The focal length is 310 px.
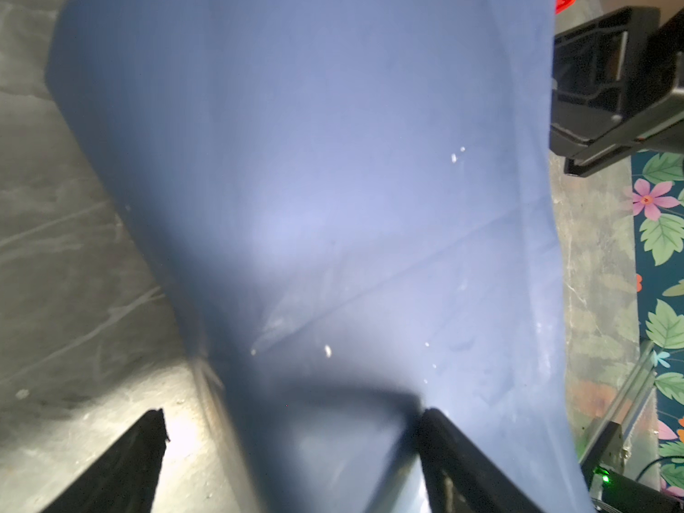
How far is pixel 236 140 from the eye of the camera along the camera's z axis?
0.048m

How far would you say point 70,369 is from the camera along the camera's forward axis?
0.095m

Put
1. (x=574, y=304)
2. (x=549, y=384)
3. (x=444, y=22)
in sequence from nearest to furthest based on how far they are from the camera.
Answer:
(x=444, y=22), (x=549, y=384), (x=574, y=304)

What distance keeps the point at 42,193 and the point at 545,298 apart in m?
0.190

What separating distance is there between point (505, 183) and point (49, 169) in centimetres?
15.1

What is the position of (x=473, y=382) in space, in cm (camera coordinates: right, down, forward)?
(4.2, 3.9, 11.1)

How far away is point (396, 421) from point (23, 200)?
134 mm

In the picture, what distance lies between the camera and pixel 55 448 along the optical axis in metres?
0.093

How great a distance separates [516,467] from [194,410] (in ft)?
0.431

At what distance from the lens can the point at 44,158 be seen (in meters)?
0.089

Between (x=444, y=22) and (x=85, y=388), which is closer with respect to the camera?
(x=444, y=22)

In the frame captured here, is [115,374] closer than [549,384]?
Yes

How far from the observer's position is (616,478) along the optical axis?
1.360 feet

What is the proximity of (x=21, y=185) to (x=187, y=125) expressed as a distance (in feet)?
0.270

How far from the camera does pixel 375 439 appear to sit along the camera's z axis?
3.40 inches

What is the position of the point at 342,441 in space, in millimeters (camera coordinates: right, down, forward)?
(-1, 44, 80)

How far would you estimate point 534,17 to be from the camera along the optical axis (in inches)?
3.99

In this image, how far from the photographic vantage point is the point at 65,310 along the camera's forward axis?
94 millimetres

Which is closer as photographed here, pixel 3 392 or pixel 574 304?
pixel 3 392

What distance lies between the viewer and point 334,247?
0.061 metres

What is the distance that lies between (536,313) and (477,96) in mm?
86

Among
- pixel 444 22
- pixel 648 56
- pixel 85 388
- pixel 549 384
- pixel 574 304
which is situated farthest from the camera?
pixel 574 304

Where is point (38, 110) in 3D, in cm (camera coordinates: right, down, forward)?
(-10.1, -4.6, 8.7)
